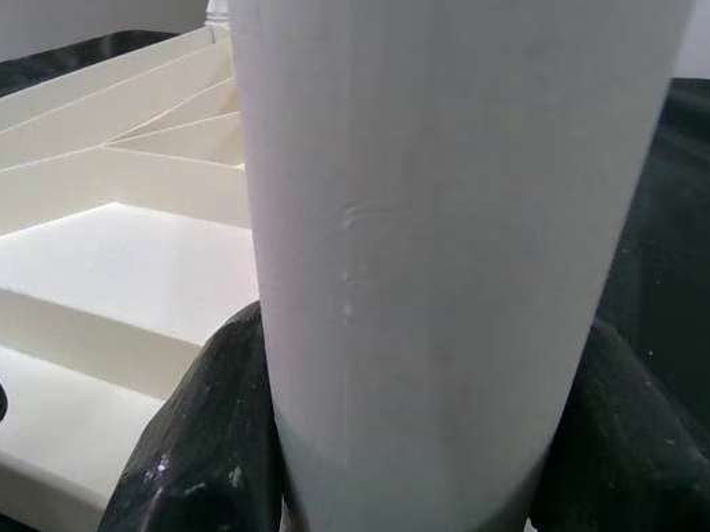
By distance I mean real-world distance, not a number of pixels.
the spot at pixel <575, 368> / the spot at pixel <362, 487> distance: 2.8 cm
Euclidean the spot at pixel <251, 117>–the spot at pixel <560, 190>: 3.1 cm
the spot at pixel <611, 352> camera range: 6.7 cm
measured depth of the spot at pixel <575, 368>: 6.4 cm
